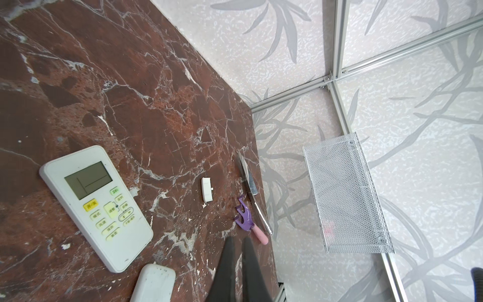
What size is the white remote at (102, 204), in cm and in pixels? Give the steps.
Physical size ≈ 13.0 cm
Edges: (67, 155), (138, 254)
Size in the image = √((138 − 67)² + (254 − 155)²) = 122 px
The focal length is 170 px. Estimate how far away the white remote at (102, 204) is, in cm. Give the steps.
Distance = focal length × physical size / size in the image = 170 × 13.0 / 122 = 18.1 cm
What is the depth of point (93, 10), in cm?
24.2
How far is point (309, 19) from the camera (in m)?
0.491
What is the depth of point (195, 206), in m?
0.337
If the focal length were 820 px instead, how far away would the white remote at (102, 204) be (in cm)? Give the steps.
Distance = focal length × physical size / size in the image = 820 × 13.0 / 122 = 87.4 cm
